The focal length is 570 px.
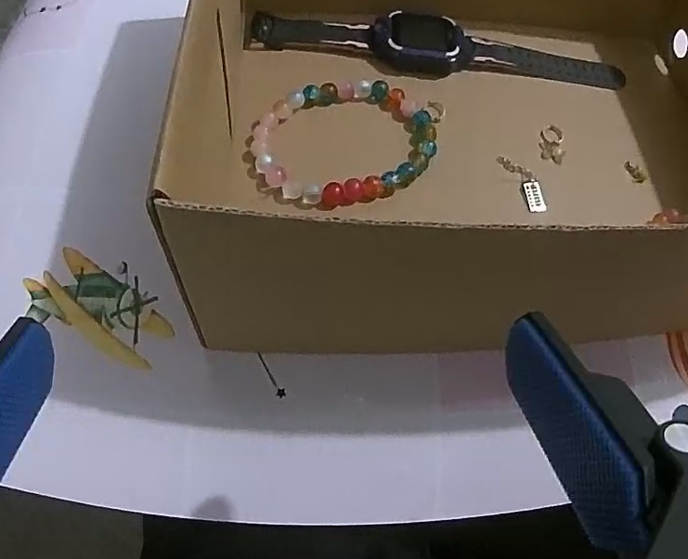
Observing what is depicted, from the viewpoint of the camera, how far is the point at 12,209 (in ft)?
0.787

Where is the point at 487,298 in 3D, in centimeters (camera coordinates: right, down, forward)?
(4.6, 0.7, 17.9)

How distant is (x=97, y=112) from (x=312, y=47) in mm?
124

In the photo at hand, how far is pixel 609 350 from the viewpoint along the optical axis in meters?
0.239

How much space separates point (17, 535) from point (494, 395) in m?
0.614

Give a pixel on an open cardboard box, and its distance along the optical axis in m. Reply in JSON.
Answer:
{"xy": [462, 291], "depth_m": 0.172}

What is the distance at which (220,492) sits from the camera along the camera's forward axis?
20.1 centimetres

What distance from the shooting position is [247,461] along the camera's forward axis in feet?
0.682

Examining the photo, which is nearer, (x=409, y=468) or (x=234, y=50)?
(x=409, y=468)

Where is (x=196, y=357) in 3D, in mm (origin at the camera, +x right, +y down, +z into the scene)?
(-58, 32, 223)

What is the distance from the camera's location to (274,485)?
206 mm

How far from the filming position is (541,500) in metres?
0.211

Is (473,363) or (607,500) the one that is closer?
(607,500)

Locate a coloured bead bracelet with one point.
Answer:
(341, 155)

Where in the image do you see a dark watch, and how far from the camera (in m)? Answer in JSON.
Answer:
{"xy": [417, 40], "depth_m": 0.290}

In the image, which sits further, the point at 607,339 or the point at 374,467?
the point at 607,339

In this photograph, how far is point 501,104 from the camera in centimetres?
29.2

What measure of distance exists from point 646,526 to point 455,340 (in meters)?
0.153

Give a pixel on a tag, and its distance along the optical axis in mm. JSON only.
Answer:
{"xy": [530, 187], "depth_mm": 270}

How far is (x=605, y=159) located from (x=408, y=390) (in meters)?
0.166

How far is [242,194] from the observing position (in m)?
0.254
